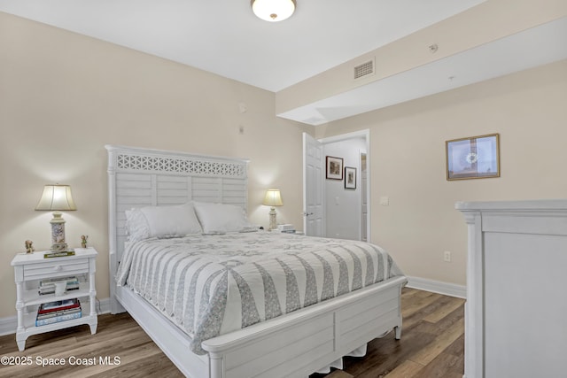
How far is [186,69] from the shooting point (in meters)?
3.78

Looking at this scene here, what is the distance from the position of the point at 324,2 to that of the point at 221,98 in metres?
1.96

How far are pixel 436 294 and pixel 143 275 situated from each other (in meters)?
3.23

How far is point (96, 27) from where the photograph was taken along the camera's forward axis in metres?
2.96

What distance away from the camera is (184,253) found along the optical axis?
208cm

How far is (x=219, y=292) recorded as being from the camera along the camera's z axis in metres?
1.50

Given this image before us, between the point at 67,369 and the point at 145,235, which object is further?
the point at 145,235

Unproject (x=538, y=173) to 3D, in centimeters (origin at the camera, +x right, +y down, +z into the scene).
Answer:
(251, -15, 299)

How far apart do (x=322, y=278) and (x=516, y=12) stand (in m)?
2.55

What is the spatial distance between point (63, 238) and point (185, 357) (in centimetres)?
177

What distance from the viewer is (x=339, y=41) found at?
10.4 ft

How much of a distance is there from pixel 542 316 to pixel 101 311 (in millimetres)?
3489

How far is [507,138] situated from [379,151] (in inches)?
59.9

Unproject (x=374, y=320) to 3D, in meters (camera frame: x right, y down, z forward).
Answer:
(0.66, 0.96, 2.22)

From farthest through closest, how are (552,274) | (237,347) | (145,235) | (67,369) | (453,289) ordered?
(453,289) → (145,235) → (67,369) → (237,347) → (552,274)

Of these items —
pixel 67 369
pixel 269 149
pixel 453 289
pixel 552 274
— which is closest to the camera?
pixel 552 274

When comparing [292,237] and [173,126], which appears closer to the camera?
[292,237]

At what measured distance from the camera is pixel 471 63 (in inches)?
115

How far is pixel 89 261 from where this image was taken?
263 cm

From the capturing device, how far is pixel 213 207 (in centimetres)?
337

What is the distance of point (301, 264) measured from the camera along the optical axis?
1.90m

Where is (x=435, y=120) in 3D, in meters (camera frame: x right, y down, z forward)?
(1.89, -0.85, 3.77)

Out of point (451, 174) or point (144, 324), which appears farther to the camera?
point (451, 174)
